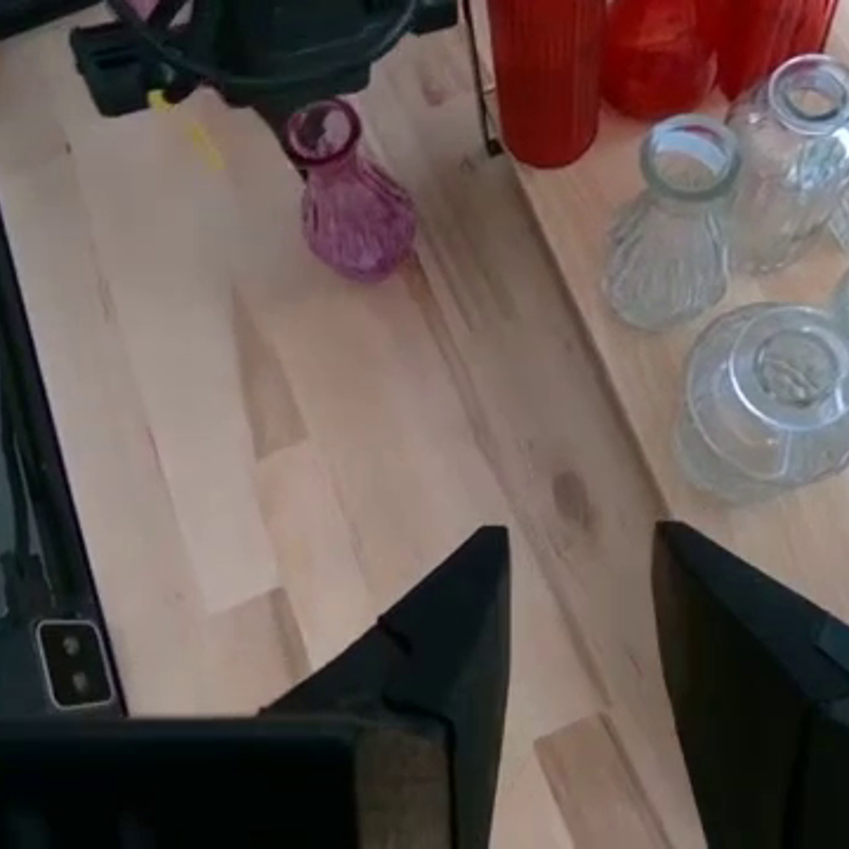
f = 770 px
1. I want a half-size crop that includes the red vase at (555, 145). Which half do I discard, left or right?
Left.
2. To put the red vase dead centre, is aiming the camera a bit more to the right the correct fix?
Yes.
